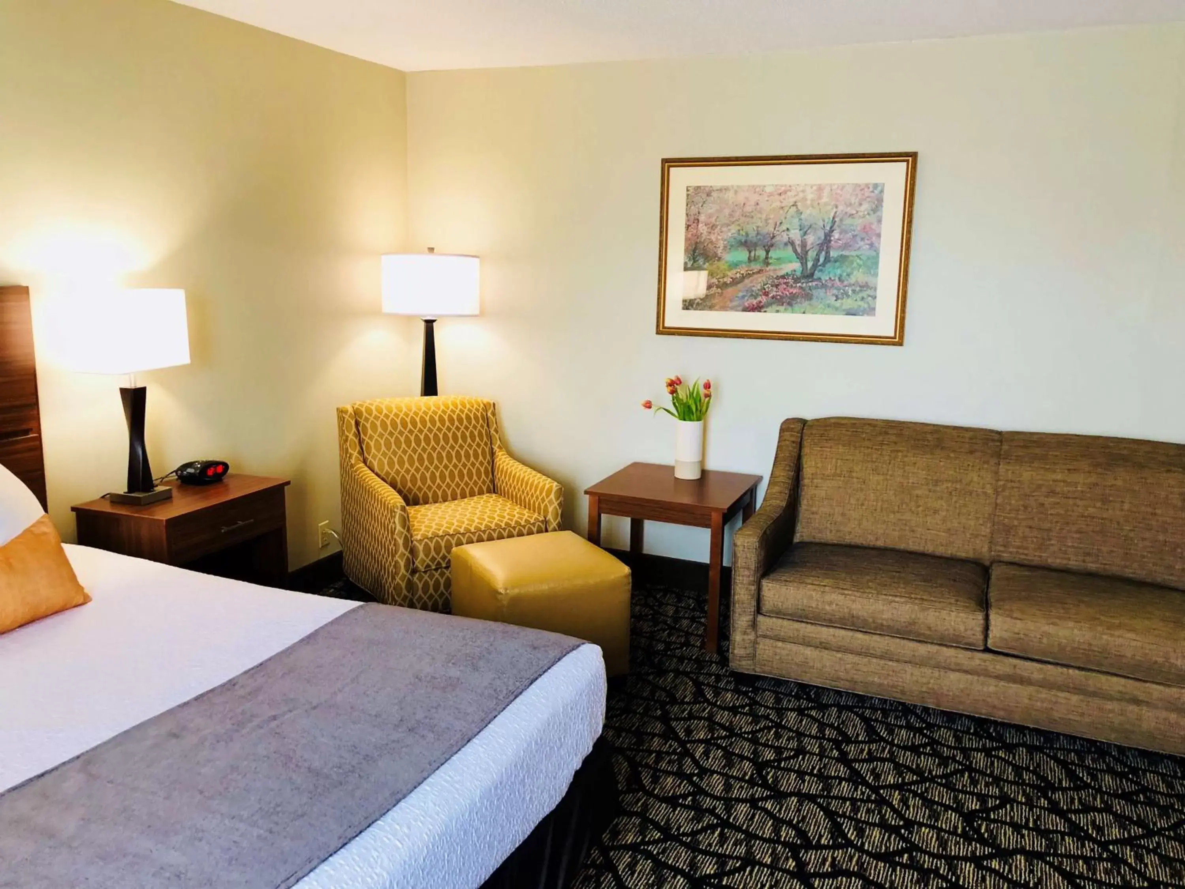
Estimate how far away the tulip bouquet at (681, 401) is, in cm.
391.4
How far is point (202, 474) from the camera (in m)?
3.39
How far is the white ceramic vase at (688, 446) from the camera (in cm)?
390.6
